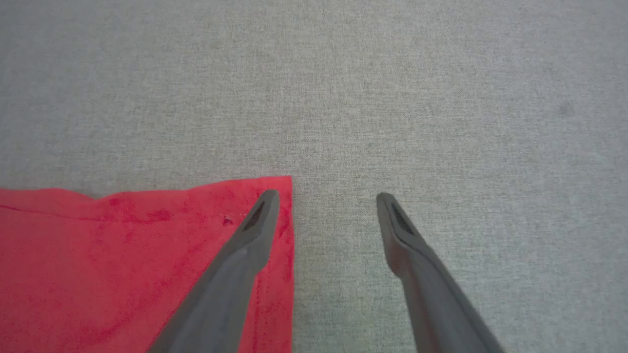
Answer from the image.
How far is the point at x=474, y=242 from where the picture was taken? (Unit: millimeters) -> 132 millimeters.
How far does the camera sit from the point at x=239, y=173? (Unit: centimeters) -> 14 centimeters.
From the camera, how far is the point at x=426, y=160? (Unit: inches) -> 6 inches.
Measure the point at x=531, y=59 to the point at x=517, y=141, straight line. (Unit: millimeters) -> 71 millimeters.
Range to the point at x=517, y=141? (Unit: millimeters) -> 149 millimeters.
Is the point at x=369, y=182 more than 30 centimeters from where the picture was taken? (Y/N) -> N.
